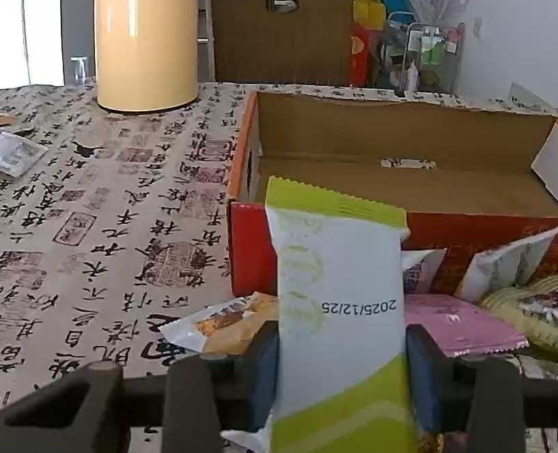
point (126, 45) or point (461, 202) farther away = point (126, 45)
the green-and-white snack packet located at (339, 313) depth estimate (cm) = 13.3
depth of point (190, 183) (cm) = 46.1
the open red cardboard box located at (451, 245) depth from viewpoint (cm) = 29.7
